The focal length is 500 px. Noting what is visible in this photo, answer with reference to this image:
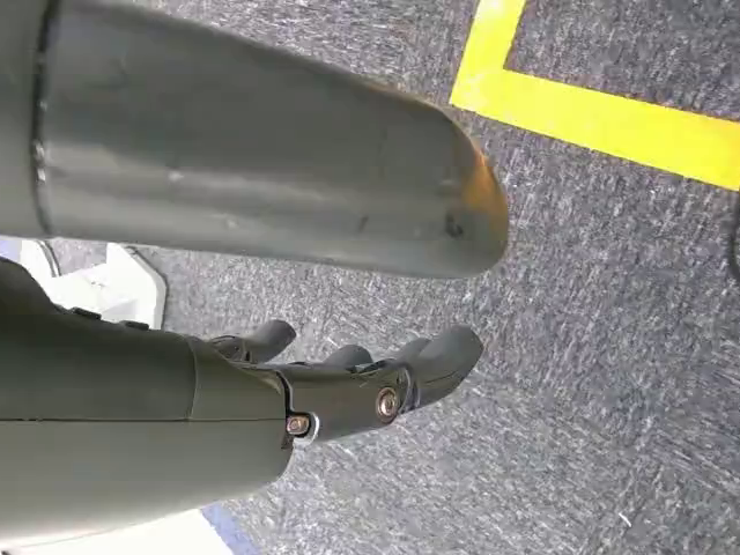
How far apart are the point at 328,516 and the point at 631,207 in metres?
0.712

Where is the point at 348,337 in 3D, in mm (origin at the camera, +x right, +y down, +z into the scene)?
(-37, 99, 830)

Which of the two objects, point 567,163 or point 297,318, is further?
point 297,318

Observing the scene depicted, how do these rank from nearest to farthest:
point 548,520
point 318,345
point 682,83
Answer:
point 682,83 < point 548,520 < point 318,345

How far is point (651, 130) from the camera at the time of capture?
534 mm

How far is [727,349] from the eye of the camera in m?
0.518

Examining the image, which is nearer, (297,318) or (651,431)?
(651,431)

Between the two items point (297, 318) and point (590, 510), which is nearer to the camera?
point (590, 510)

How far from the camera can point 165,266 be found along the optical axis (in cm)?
114.0

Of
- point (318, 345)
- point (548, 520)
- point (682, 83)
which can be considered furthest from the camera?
point (318, 345)

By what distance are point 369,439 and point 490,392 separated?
0.242 meters

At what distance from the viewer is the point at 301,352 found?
901mm

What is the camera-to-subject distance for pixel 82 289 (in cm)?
121.2

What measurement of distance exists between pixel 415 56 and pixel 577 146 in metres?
0.257

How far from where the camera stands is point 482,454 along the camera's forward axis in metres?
0.702

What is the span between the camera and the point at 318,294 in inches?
33.90

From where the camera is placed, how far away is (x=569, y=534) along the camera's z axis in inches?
25.23

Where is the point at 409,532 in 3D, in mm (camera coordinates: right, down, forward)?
(62, 406, 794)

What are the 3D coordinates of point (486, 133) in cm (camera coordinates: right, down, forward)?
(14.6, -18.3, 64.4)

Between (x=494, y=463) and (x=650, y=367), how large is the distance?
0.245 m

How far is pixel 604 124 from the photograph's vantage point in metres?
0.560

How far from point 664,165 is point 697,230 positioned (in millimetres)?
74

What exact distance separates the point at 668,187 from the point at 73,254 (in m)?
1.461
